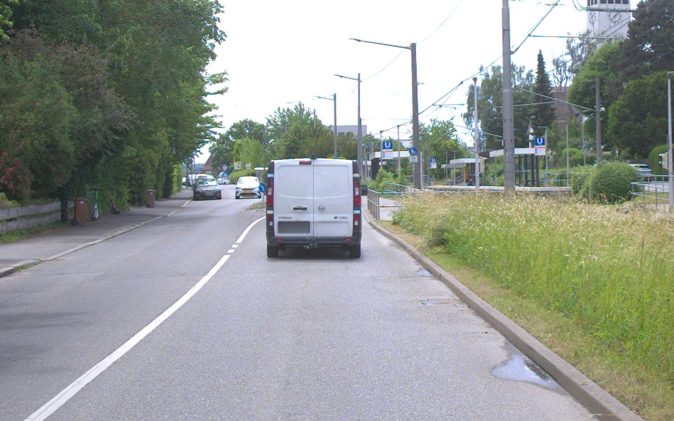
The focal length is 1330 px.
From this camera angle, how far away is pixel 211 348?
1211 centimetres

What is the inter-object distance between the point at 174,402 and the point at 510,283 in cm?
929

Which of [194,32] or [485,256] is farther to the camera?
[194,32]

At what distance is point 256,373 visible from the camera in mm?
10662

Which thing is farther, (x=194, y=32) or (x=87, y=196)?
(x=194, y=32)

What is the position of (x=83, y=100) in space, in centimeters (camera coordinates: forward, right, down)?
(3812, -727, -314)

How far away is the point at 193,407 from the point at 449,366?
2786mm

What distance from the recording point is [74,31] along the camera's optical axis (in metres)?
43.1

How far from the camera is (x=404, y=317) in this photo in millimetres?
14836

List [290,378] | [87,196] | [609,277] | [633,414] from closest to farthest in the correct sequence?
1. [633,414]
2. [290,378]
3. [609,277]
4. [87,196]

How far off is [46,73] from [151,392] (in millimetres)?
29152

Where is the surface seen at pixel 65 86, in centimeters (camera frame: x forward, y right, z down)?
(3831, -782, -353)

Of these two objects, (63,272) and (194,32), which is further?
(194,32)

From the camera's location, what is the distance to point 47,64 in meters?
37.1

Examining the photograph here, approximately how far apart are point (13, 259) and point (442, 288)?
34.9ft

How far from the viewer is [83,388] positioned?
9.73 metres

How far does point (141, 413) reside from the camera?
28.5 ft

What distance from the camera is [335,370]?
1076 centimetres

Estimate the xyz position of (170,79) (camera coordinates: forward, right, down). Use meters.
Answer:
(51.97, -6.51, -5.09)

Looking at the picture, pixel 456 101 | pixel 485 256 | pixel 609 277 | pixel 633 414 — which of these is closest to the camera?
pixel 633 414

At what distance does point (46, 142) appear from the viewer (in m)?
36.4

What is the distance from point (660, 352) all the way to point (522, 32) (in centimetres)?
3106

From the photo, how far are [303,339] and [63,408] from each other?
420 cm
